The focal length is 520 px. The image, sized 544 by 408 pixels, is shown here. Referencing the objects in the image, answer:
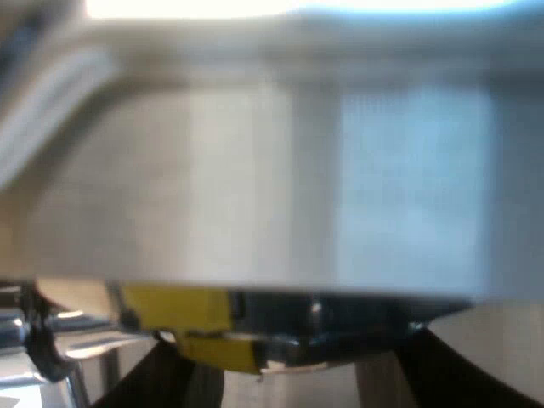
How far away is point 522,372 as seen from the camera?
0.157 metres
